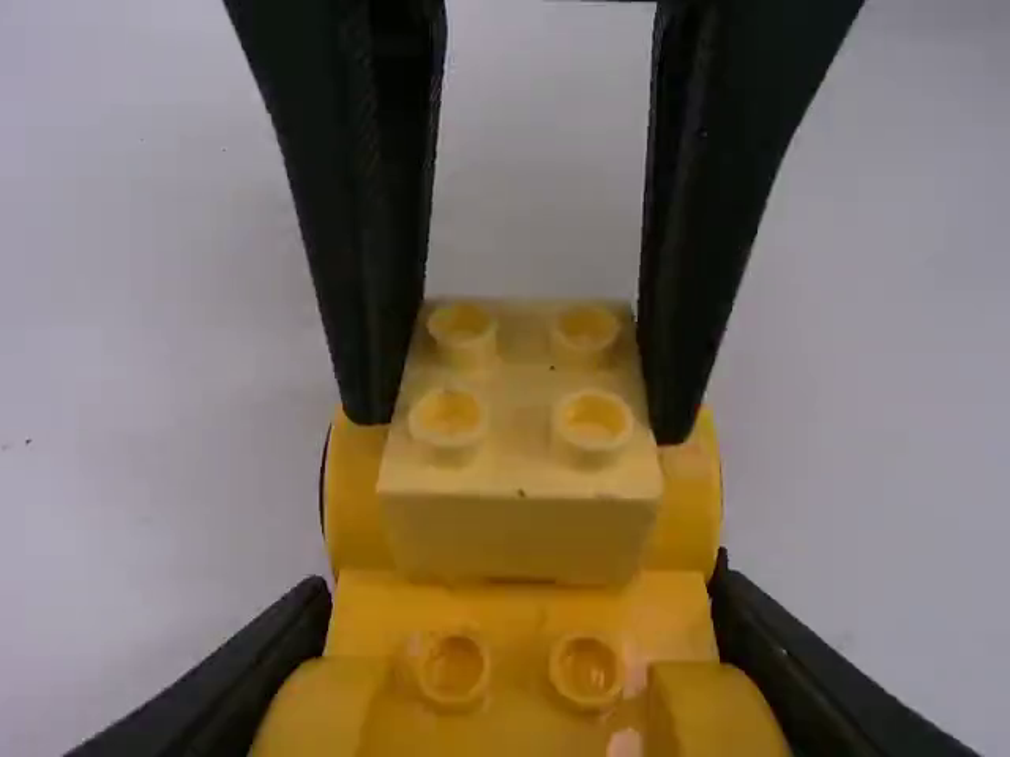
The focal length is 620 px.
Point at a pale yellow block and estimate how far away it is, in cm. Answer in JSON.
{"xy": [521, 514], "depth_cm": 6.9}
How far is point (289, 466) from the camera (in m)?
0.120
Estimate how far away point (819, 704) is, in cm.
5.9
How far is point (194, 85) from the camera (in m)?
0.216
